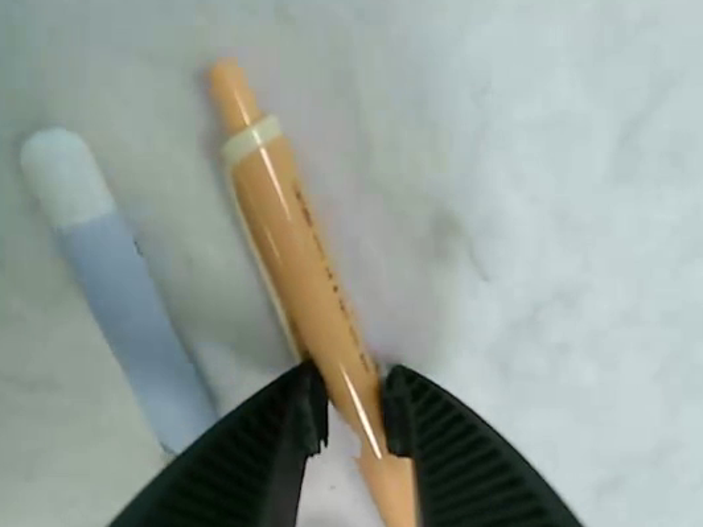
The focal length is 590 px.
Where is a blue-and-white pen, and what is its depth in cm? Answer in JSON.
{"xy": [127, 300], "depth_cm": 12.0}
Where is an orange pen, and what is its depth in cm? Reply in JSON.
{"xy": [288, 234], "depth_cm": 11.5}
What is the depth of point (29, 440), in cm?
14.0
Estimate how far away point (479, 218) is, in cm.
11.8
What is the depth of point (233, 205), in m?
0.117
